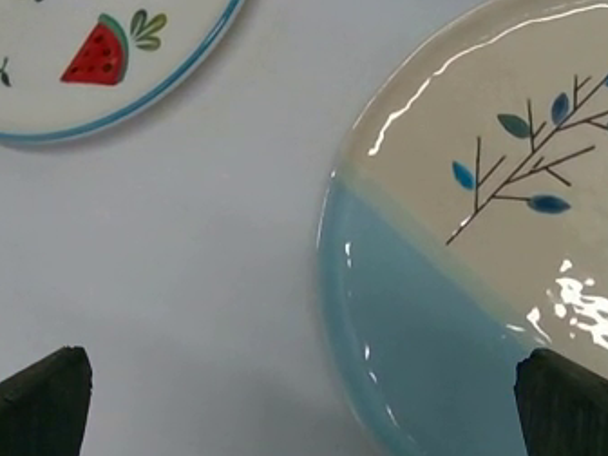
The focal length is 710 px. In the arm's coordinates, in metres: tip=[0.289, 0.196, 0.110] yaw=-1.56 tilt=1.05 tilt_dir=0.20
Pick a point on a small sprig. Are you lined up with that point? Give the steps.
Small sprig: at (549, 203)
Spot straight below the gripper: (405, 370)
Error right in the picture ≈ 0.054 m
Error up in the picture ≈ 0.058 m
Picture right, in the arm's axes = (cos(yaw), sin(yaw)) = (cos(-1.56), sin(-1.56)) = (0.011, -1.000)
Picture up, in the arm's axes = (-sin(yaw), cos(yaw)) = (1.000, 0.011)
Move = error right · picture right + error up · picture up = 0.054 · (0.011, -1.000) + 0.058 · (1.000, 0.011) = (0.059, -0.053) m
New position = tip + move = (0.289, 0.196) + (0.059, -0.053) = (0.348, 0.143) m
Length of the move = √(0.059² + (-0.053)²) = 0.079 m
Lined up (within 0.02 m)? 0.079 ≥ 0.02, so no
